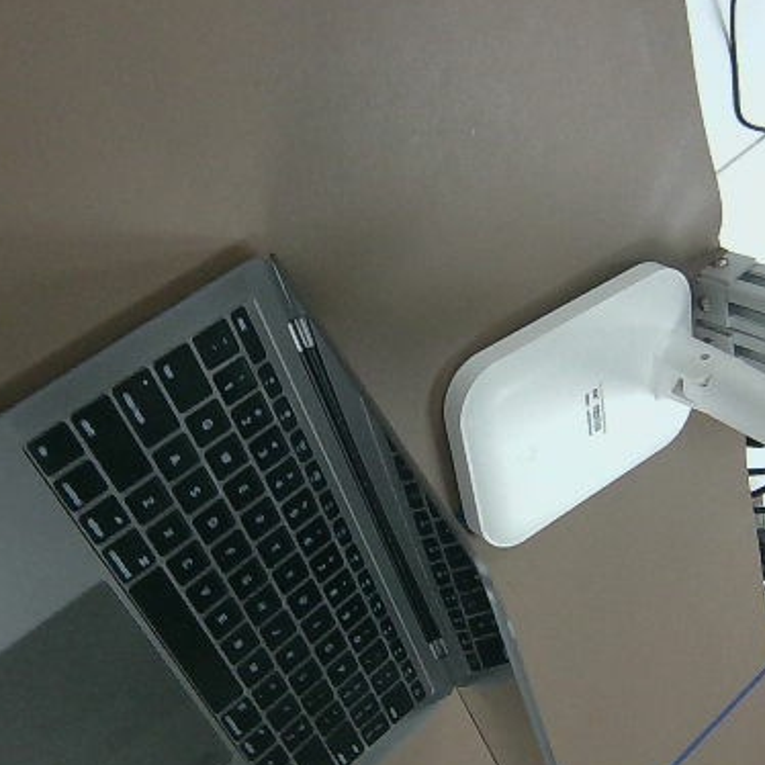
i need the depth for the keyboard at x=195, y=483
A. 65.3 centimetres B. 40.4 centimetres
B.
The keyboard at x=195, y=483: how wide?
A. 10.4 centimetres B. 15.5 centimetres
A.
